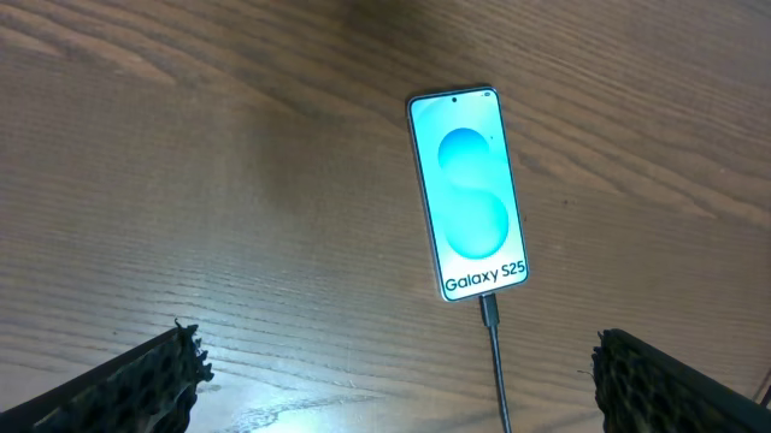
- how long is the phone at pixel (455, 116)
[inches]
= 5.7
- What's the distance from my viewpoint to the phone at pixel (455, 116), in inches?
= 10.8
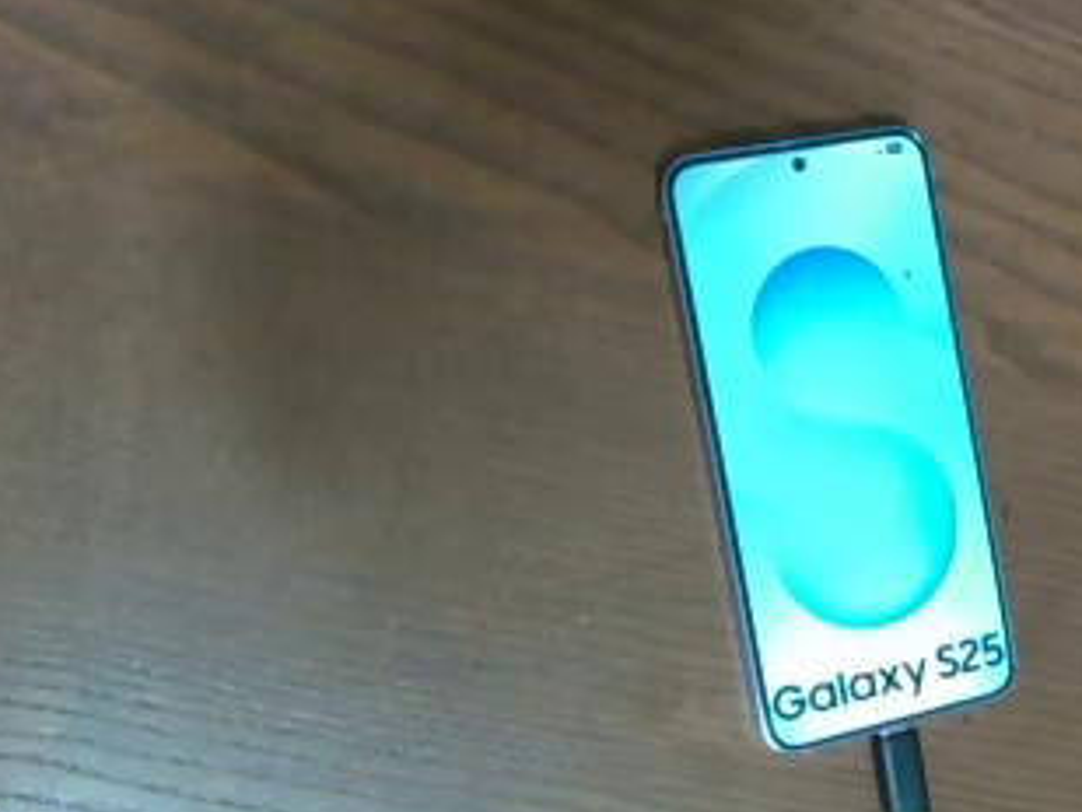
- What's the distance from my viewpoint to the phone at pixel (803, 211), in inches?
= 10.8
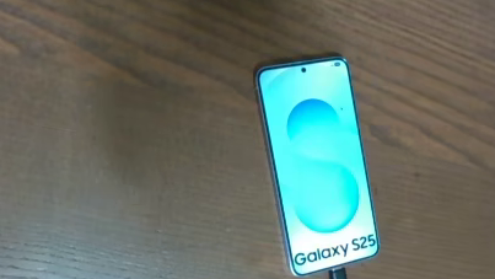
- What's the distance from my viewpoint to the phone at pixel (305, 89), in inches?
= 10.8
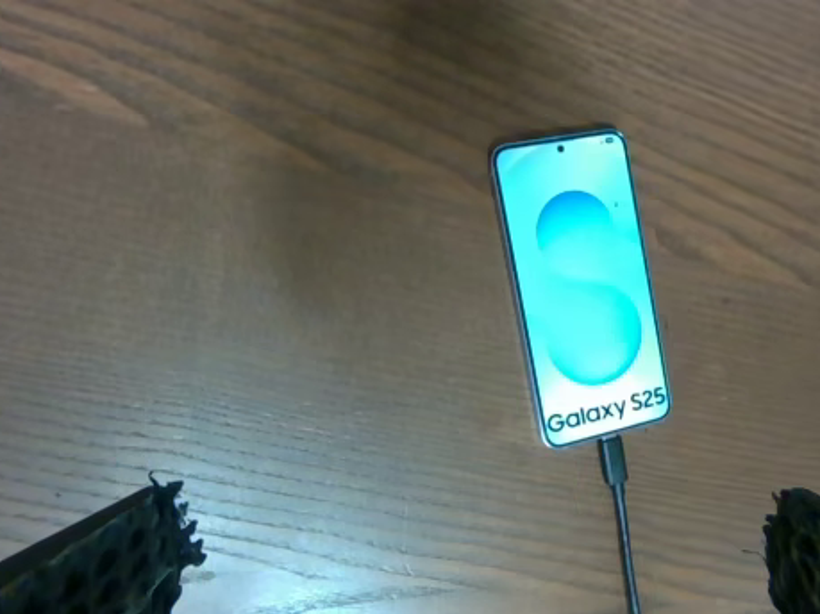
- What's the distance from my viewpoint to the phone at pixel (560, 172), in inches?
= 10.8
